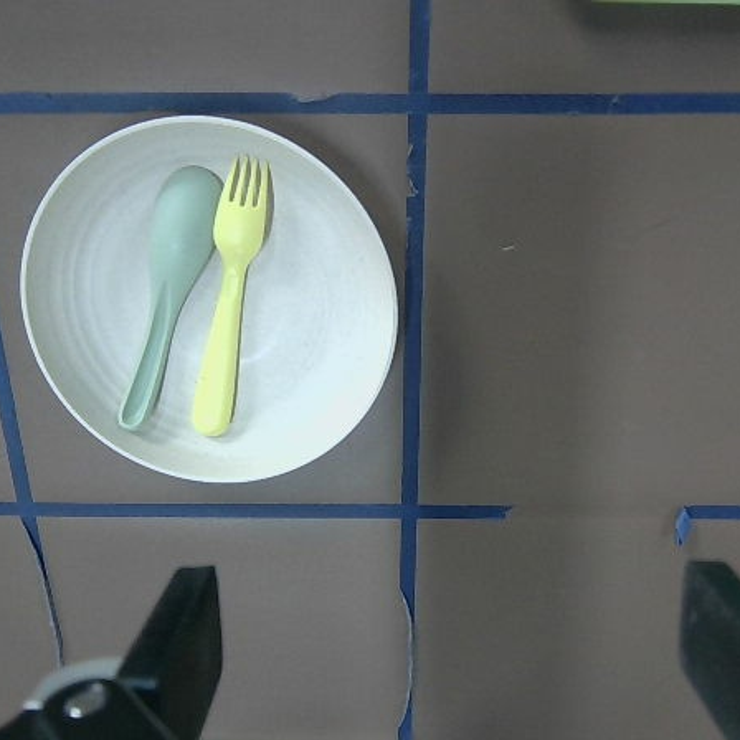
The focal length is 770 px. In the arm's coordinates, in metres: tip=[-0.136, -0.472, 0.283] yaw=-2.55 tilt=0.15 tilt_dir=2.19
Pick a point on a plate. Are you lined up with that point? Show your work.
Plate: at (316, 331)
Going straight down, the gripper lands at: (422, 285)
Offset right in the image: about -0.059 m
Offset up in the image: about -0.024 m
Image right, in the arm's axes = (cos(yaw), sin(yaw)) = (cos(-2.55), sin(-2.55)) = (-0.830, -0.558)
Image up, in the arm's axes = (-sin(yaw), cos(yaw)) = (0.558, -0.830)
Move = offset right * image right + offset up * image up = -0.059 * (-0.830, -0.558) + (-0.024) * (0.558, -0.830) = (0.036, 0.053) m
Goal = tip + move = (-0.136, -0.472) + (0.036, 0.053) = (-0.100, -0.419) m
Length of the move = sqrt(0.036^2 + 0.053^2) = 0.064 m
Lined up (within 0.02 m)? 0.064 >= 0.02, so no
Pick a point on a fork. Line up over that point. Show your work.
Fork: at (228, 314)
Going straight down, the gripper lands at: (422, 285)
Offset right in the image: about -0.105 m
Offset up in the image: about -0.011 m
Image right, in the arm's axes = (cos(yaw), sin(yaw)) = (cos(-2.55), sin(-2.55)) = (-0.830, -0.558)
Image up, in the arm's axes = (-sin(yaw), cos(yaw)) = (0.558, -0.830)
Move = offset right * image right + offset up * image up = -0.105 * (-0.830, -0.558) + (-0.011) * (0.558, -0.830) = (0.081, 0.068) m
Goal = tip + move = (-0.136, -0.472) + (0.081, 0.068) = (-0.055, -0.404) m
Length of the move = sqrt(0.081^2 + 0.068^2) = 0.106 m
Lined up before the move (within 0.02 m)? 0.106 >= 0.02, so no
